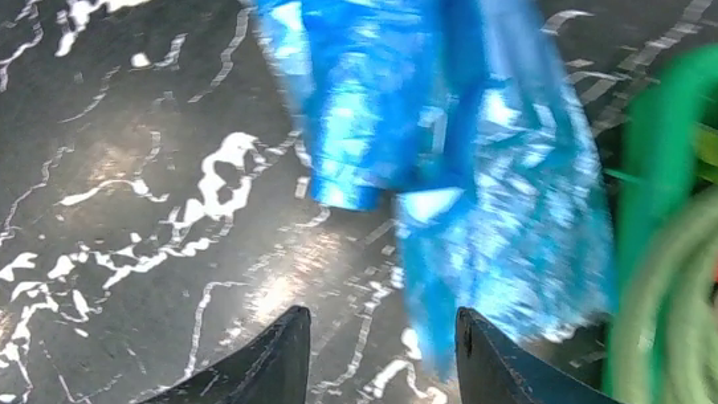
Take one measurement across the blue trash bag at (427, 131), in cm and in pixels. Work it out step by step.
Actual size: about 12.1 cm
Edge pixels: (312, 170), (568, 85)
Size in pixels = sqrt((568 - 312)^2 + (170 - 85)^2) = 270 px
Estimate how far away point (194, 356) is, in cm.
27.5
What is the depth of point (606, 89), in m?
0.240
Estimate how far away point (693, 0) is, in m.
0.230
